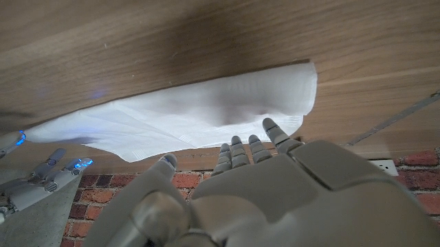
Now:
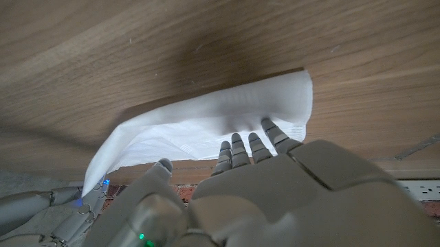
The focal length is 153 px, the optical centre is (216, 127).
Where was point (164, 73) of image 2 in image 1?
[142, 74]
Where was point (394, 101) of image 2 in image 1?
[344, 102]
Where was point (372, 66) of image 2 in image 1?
[325, 76]
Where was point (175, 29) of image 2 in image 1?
[151, 39]
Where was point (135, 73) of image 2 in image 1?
[111, 74]
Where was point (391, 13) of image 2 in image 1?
[335, 38]
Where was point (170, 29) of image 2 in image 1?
[146, 38]
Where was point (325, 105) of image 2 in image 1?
hidden
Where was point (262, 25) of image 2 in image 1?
[231, 39]
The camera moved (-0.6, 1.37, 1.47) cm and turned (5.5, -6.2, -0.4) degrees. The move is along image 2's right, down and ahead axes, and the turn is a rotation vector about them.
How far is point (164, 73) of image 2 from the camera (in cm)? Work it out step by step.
In image 1: (142, 74)
Lens distortion: small, but non-square pixels can throw off triangulation
Depth by eye ≈ 13.9 cm
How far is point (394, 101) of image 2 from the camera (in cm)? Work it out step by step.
In image 1: (344, 102)
Lens distortion: small
Without the rotation = (344, 102) rotated by (-5.5, 6.2, 0.4) degrees = (373, 116)
Parallax in x = 373 - 394 = -21 px
Pixels from centre = 373 - 216 = 157 px
Depth = (focal length * move right - pixels from centre * move ahead) / parallax = (153 * (-0.6) - 157 * 1.47) / (-21) = (-91.8 - 230.79) / (-21) = -322.59 / (-21) = 15.4 cm
